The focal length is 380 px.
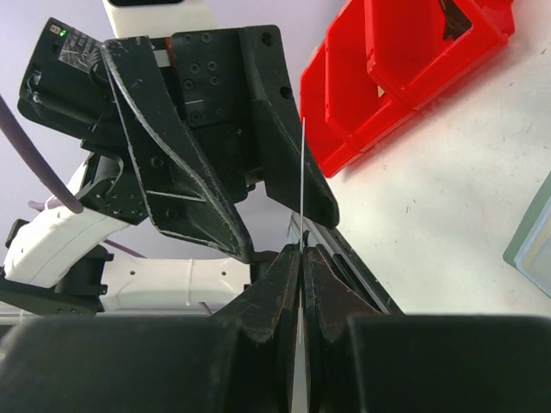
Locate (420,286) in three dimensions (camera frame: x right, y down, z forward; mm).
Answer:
(160, 87, 398)

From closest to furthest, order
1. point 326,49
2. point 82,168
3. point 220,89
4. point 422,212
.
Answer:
point 220,89 < point 82,168 < point 422,212 < point 326,49

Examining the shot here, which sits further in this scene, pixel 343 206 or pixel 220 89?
pixel 343 206

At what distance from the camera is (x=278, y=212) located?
0.865 m

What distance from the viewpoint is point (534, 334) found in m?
0.030

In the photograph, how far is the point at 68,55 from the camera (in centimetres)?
24.9

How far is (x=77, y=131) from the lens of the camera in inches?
11.34

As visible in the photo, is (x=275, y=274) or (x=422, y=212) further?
(x=422, y=212)

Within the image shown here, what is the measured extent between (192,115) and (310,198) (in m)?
0.084

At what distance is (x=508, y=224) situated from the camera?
0.292m

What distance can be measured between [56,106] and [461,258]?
0.352 m

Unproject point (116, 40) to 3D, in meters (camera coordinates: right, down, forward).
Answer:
(-0.074, -0.078, 0.182)

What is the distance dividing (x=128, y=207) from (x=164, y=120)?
184 millimetres

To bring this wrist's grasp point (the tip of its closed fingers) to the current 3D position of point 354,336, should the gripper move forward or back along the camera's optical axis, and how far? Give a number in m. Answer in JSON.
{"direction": "back", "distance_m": 0.111}

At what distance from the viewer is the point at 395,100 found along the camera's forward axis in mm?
393

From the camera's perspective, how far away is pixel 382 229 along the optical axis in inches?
19.12

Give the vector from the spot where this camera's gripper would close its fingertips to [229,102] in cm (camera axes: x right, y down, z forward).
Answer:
(-3.7, -7.9, 7.4)

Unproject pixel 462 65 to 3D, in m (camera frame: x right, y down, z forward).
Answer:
(0.167, -0.125, 0.316)

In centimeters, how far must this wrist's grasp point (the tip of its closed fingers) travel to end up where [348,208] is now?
46.0

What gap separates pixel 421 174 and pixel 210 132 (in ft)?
0.920

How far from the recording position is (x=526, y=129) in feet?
0.927

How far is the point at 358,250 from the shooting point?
0.547 meters

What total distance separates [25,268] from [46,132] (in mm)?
379

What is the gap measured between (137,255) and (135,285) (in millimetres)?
47

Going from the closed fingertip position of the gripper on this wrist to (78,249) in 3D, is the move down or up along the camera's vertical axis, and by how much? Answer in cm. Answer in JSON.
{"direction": "down", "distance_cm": 2.9}

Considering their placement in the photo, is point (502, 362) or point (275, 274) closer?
point (502, 362)

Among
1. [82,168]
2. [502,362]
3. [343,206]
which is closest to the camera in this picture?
[502,362]
